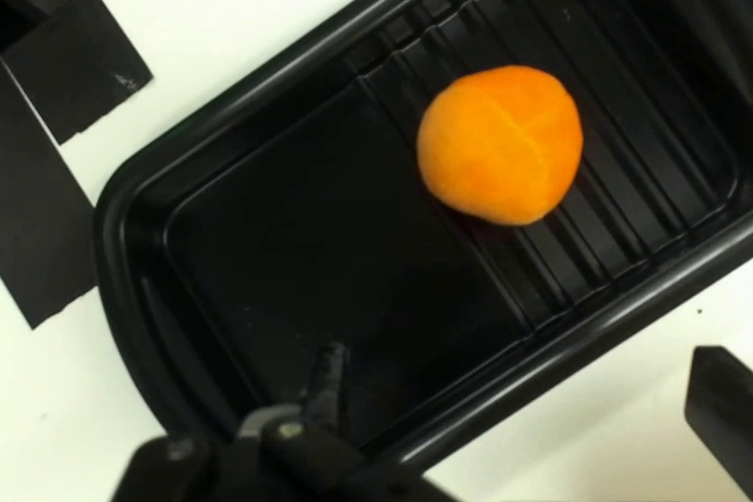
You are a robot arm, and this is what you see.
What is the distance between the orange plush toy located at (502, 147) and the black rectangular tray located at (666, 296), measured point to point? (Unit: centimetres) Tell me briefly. ~7.8 cm
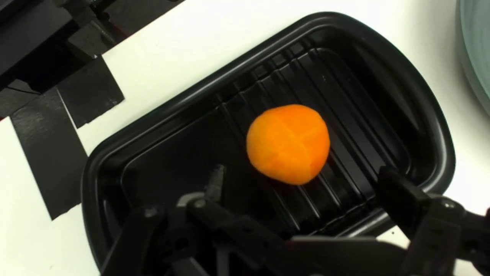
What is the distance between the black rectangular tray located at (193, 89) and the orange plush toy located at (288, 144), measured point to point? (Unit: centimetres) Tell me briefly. ~8.3 cm
